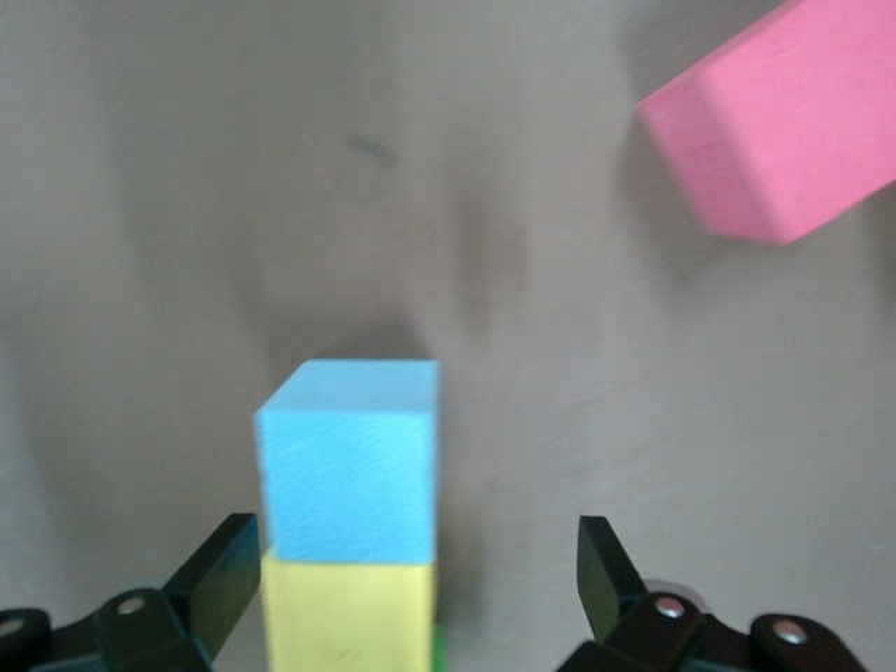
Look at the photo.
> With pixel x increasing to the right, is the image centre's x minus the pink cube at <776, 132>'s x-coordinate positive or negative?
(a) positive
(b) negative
(b)
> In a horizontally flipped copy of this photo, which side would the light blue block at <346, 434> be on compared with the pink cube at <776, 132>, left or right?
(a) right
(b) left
(a)
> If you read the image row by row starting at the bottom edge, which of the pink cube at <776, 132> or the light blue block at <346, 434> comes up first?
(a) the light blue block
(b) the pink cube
(a)
